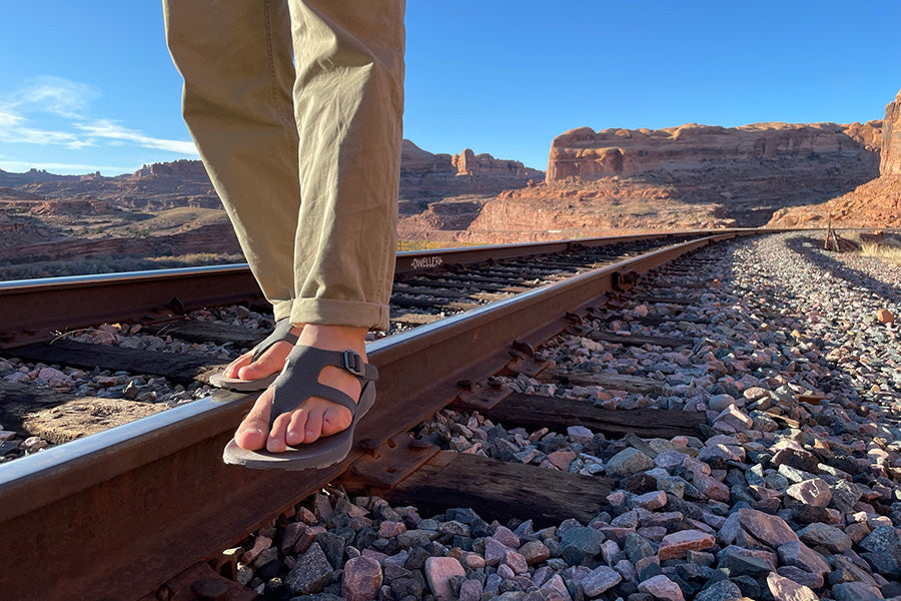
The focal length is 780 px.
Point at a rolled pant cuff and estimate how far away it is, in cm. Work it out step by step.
Position in the image: (340, 313)
Endpoints: (276, 316), (387, 317)
Span in pixels = √((387 − 276)² + (317 − 316)²) = 111 px
Physical span ≈ 16.0 cm
Depth = focal length × physical span ÷ span in pixels = 780 × 16.0 ÷ 111 = 112.4 cm
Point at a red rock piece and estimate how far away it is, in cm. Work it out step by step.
Position in the image: (767, 527)
Endpoints: (738, 512), (796, 540)
Span in pixels = √((796 − 738)² + (540 − 512)²) = 64 px
Physical span ≈ 9.5 cm
Depth = focal length × physical span ÷ span in pixels = 780 × 9.5 ÷ 64 = 115.8 cm
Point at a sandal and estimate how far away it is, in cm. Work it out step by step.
Position in the image: (304, 389)
Endpoints: (262, 467), (358, 355)
Span in pixels = √((358 − 262)² + (467 − 355)²) = 148 px
Physical span ≈ 20.5 cm
Depth = focal length × physical span ÷ span in pixels = 780 × 20.5 ÷ 148 = 108.0 cm
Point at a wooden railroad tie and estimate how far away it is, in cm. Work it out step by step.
Position in the image: (497, 489)
Endpoints: (342, 477), (605, 497)
Span in pixels = √((605 − 342)² + (497 − 477)²) = 264 px
Physical span ≈ 43.9 cm
Depth = focal length × physical span ÷ span in pixels = 780 × 43.9 ÷ 264 = 129.7 cm
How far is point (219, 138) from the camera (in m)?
1.360
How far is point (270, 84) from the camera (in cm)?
135.8
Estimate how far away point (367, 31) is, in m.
1.167
